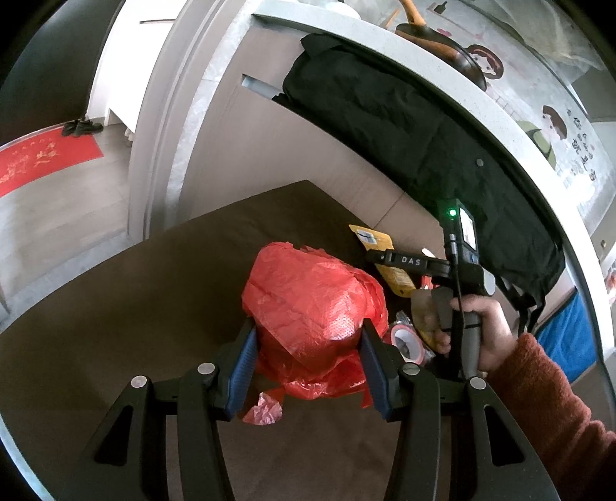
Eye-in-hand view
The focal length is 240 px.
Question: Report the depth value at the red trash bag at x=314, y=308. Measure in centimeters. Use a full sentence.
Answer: The distance between the camera and the red trash bag at x=314, y=308 comes out to 10.0 cm.

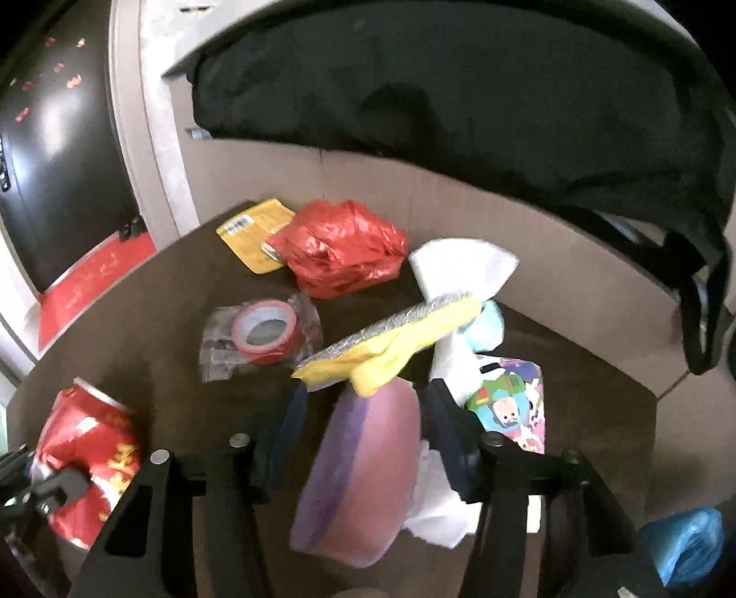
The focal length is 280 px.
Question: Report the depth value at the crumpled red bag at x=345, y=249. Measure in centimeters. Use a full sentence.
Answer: The distance between the camera and the crumpled red bag at x=345, y=249 comes out to 20.4 cm.

